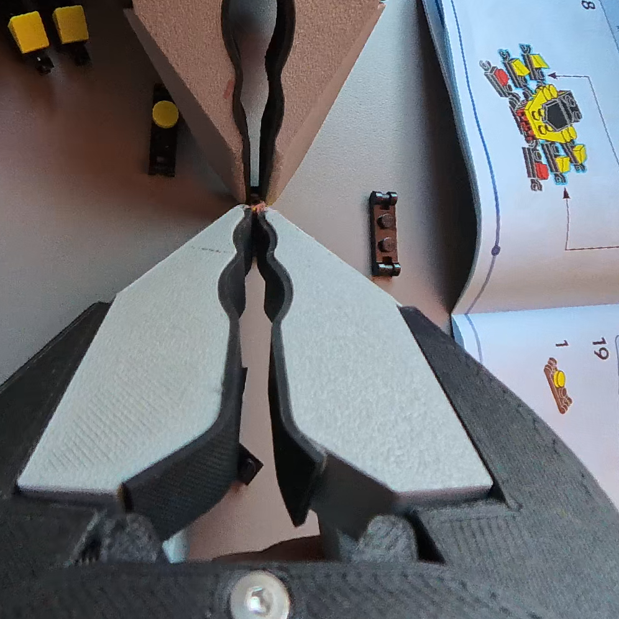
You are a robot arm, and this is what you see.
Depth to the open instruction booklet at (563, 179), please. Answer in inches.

about 6.9 in

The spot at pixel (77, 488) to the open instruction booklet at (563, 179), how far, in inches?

about 6.8 in

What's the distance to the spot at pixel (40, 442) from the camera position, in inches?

about 2.7 in

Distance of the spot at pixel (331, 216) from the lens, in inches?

about 6.6 in

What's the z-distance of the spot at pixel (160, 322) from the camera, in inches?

about 3.5 in

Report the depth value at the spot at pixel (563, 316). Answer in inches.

about 7.7 in

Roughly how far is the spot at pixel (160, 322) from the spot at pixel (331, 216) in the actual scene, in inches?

about 3.6 in

